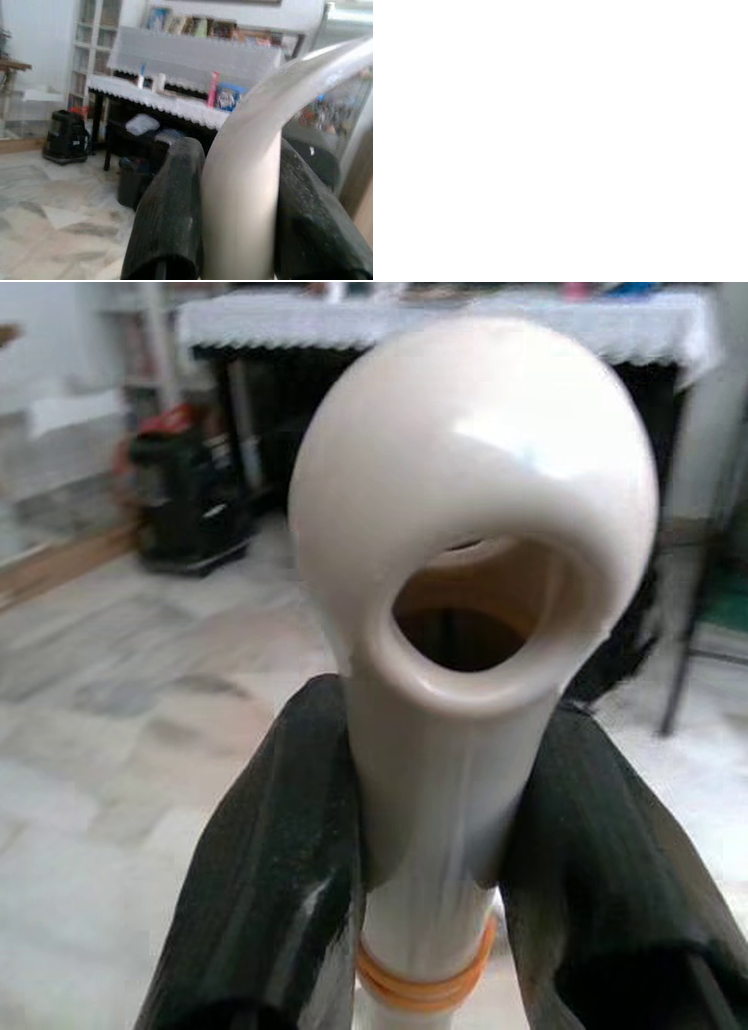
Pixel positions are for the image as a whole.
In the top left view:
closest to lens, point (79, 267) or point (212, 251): point (212, 251)
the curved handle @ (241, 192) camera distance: 6 cm
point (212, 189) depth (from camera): 6 cm
